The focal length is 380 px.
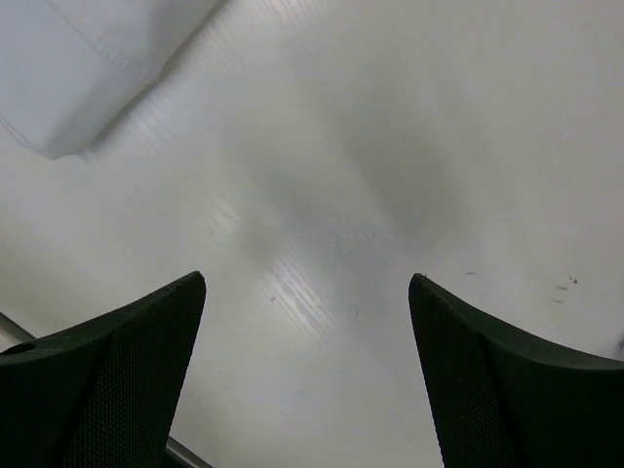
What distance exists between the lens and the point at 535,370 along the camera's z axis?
0.203 feet

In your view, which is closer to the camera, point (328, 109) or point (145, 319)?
point (145, 319)

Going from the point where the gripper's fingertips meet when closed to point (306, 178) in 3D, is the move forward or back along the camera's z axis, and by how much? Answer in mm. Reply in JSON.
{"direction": "forward", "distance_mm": 115}

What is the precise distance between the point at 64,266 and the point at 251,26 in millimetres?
229

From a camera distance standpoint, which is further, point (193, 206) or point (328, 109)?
point (193, 206)

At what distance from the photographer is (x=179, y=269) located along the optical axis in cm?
29.8

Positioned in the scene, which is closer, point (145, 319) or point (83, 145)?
point (145, 319)

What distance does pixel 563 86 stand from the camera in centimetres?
23.8

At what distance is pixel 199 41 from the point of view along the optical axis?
0.221 m

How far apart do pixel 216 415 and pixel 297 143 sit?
0.289 meters

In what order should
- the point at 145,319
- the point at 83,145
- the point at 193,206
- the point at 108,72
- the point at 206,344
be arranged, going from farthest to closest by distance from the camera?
1. the point at 206,344
2. the point at 193,206
3. the point at 83,145
4. the point at 108,72
5. the point at 145,319

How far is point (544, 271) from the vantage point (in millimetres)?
306

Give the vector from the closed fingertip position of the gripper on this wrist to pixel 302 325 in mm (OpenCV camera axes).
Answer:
(-10, 61, 178)

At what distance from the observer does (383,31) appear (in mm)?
221

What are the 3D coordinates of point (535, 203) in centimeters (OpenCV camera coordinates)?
(15.7, -2.0, 27.7)

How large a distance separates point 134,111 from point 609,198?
0.335 meters

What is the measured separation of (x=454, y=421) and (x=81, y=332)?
0.095 m

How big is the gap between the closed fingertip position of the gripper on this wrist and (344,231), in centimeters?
13.8

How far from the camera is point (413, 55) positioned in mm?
227

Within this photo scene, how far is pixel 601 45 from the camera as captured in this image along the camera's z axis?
22.8 centimetres

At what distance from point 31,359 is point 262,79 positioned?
201 millimetres

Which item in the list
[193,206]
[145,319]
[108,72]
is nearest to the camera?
[145,319]

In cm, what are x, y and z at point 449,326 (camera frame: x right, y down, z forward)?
(3.5, 2.6, 10.3)

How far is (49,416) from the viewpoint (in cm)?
6.6

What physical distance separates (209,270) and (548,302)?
0.282m

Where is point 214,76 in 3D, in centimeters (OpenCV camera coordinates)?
(-6.5, -9.4, 23.0)

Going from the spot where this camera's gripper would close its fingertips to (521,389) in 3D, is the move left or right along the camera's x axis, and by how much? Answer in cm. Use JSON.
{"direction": "right", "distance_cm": 4.1}
